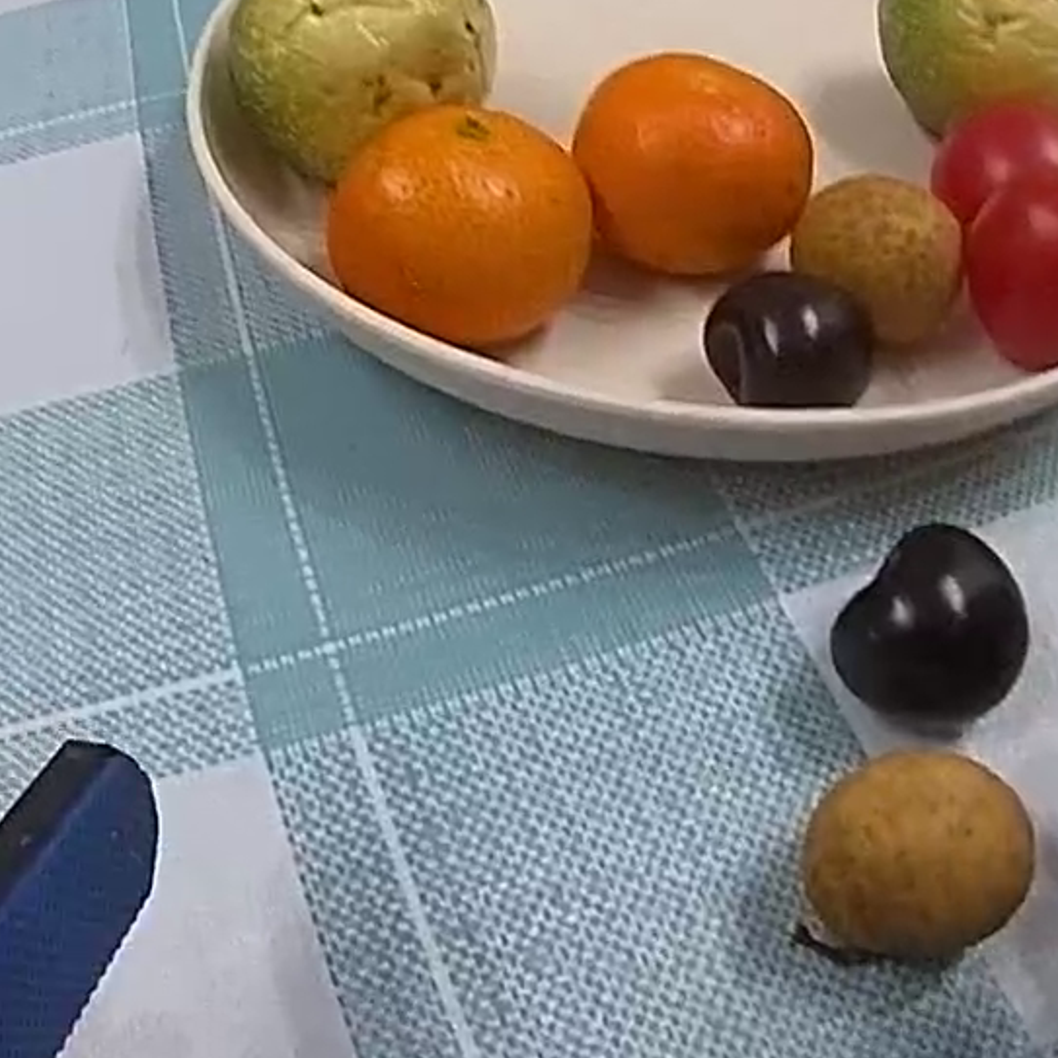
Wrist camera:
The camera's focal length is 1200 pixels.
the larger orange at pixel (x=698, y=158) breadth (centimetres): 4.5
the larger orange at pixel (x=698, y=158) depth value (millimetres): 215
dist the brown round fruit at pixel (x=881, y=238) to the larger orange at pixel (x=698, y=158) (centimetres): 3.6
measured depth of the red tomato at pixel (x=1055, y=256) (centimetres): 20.4
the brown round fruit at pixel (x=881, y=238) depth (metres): 0.210
